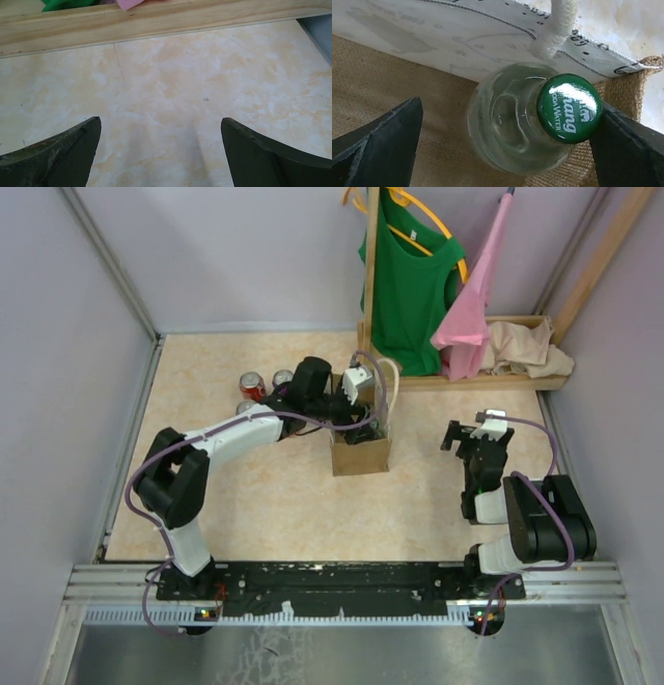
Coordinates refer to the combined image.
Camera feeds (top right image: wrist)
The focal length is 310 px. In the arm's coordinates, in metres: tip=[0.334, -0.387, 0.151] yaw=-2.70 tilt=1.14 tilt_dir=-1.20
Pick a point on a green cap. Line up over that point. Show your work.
Green cap: at (569, 107)
Where the gripper would land: (501, 110)
Error right in the picture ~ 0.020 m
Error up in the picture ~ -0.004 m
Picture right, in the arm's axes = (cos(yaw), sin(yaw)) = (cos(-2.70), sin(-2.70)) = (-0.904, -0.427)
Picture up, in the arm's axes = (-sin(yaw), cos(yaw)) = (0.427, -0.904)
Move = error right * picture right + error up * picture up = 0.020 * (-0.904, -0.427) + (-0.004) * (0.427, -0.904) = (-0.020, -0.005) m
Target = tip + move = (0.334, -0.387) + (-0.020, -0.005) = (0.314, -0.392) m
Distance to move = sqrt((-0.020)**2 + (-0.005)**2) = 0.021 m
Lined up before the move (within 0.02 m)? 0.021 >= 0.02, so no
